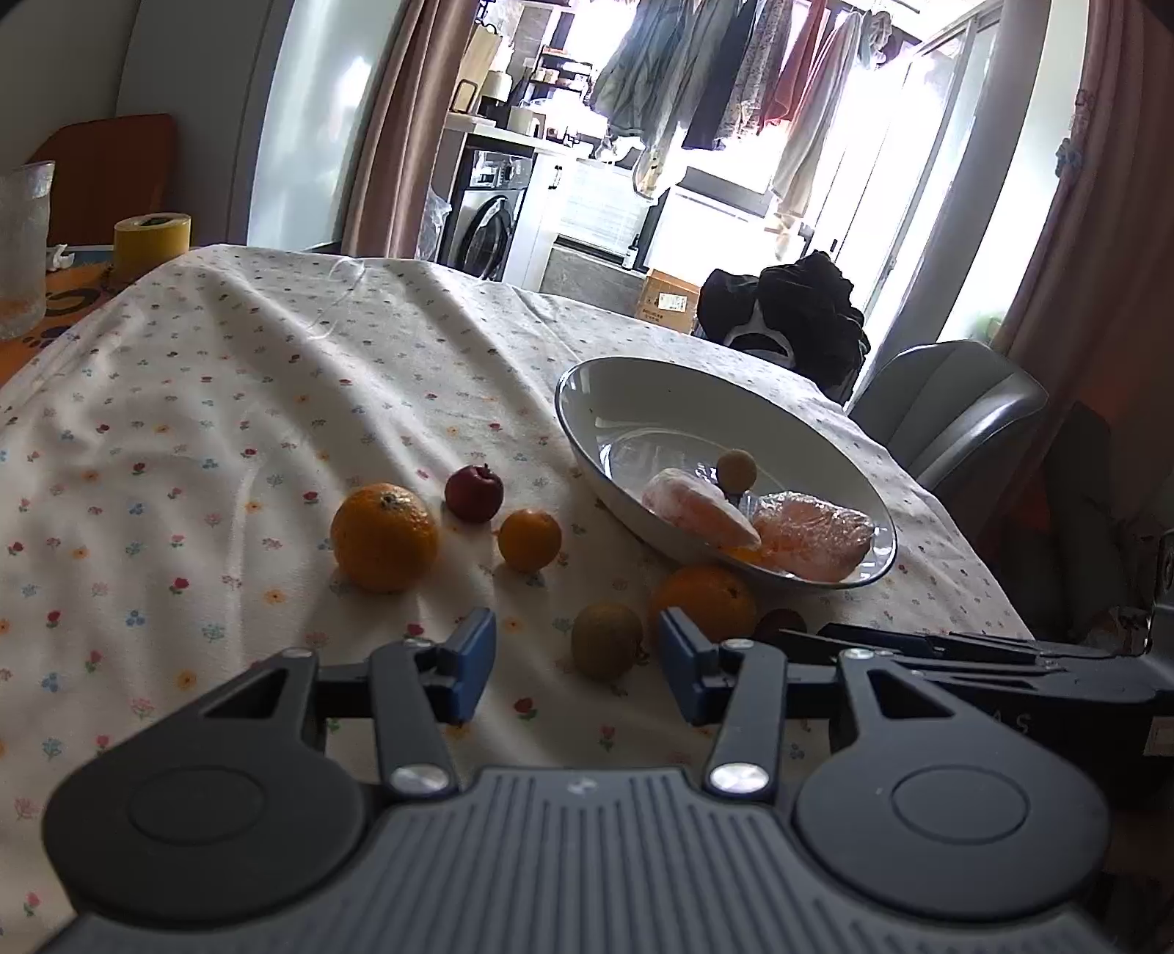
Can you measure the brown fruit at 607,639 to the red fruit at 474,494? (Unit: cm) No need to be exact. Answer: about 9cm
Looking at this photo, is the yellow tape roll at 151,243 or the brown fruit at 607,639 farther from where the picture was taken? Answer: the yellow tape roll
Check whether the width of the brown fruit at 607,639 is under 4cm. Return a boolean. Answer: true
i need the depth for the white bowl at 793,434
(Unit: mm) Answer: about 353mm
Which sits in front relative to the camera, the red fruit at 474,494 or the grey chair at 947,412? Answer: the red fruit
